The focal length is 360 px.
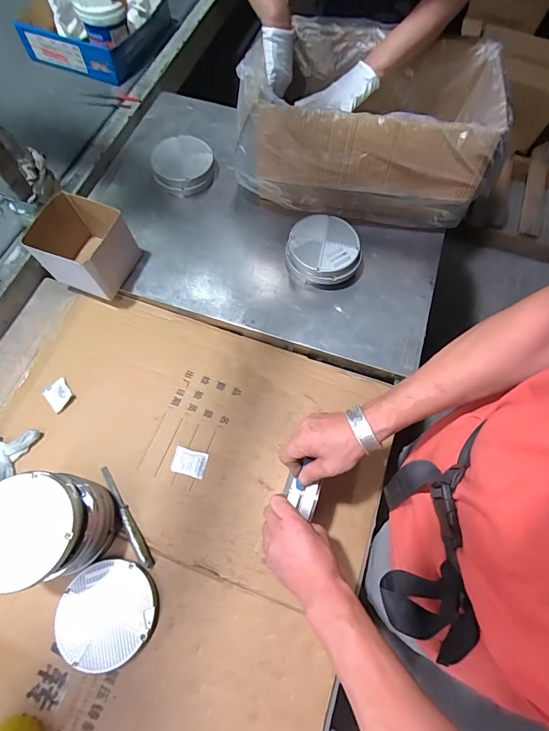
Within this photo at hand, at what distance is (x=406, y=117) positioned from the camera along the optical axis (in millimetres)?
618

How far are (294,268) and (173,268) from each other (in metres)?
0.247

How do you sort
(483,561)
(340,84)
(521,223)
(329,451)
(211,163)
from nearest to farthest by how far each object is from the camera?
(483,561) → (329,451) → (340,84) → (211,163) → (521,223)

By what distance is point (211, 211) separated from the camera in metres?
0.793

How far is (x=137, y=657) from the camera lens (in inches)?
20.13

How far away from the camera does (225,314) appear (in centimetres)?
70.5

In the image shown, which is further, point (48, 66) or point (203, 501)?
point (48, 66)

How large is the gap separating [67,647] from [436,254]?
36.66 inches

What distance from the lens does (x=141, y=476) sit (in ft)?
1.996

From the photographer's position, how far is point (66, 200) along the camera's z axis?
2.179ft

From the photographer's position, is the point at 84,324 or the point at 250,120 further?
the point at 84,324

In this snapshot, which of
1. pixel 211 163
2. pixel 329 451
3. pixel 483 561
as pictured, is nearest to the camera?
pixel 483 561

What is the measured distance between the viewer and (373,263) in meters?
0.759

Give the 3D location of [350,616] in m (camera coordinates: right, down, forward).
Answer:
(0.078, 0.257, 0.370)

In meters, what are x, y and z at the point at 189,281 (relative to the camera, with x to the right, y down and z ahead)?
(-0.171, -0.169, 0.725)

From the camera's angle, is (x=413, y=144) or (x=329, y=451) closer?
(x=329, y=451)

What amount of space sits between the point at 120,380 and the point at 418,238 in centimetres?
67.7

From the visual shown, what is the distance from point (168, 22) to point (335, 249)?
2.454ft

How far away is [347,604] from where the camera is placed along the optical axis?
0.381 metres

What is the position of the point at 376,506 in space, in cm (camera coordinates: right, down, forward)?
(17.0, 23.7, 60.6)

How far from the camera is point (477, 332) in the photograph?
390 mm

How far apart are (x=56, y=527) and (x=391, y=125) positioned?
0.797 metres

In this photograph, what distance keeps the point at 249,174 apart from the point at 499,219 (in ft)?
4.055
